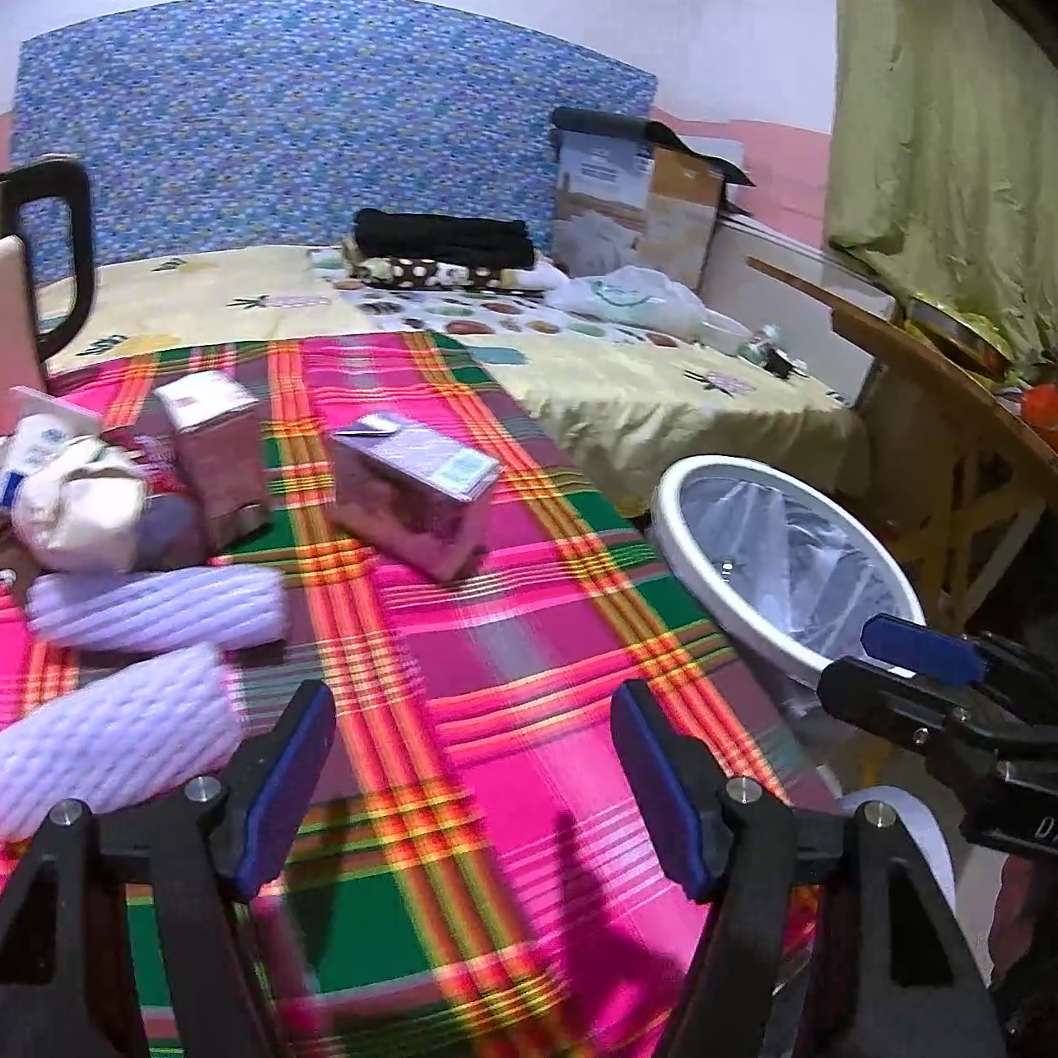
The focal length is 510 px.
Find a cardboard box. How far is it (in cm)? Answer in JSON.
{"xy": [412, 491], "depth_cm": 21.1}
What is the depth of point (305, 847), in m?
0.136
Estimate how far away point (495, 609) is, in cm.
22.9
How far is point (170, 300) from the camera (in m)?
0.784
